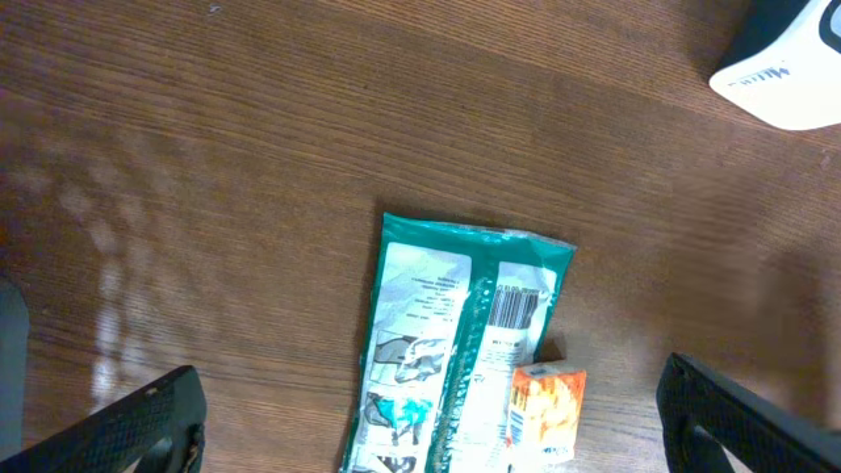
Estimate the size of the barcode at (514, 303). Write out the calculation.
Actual span ~ 3.0 cm
Edge pixels: (511, 327), (517, 287)
Apparent span = sqrt((517 - 511)**2 + (327 - 287)**2) = 40 px
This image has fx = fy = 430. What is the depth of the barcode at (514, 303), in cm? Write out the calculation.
Depth = focal length * actual span / apparent span = 430 * 3.0 / 40 = 32.2 cm
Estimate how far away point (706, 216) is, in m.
0.334
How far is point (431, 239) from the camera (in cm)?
29.5
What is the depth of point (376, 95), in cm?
29.0
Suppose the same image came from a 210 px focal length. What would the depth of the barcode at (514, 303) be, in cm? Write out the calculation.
Depth = focal length * actual span / apparent span = 210 * 3.0 / 40 = 15.8 cm
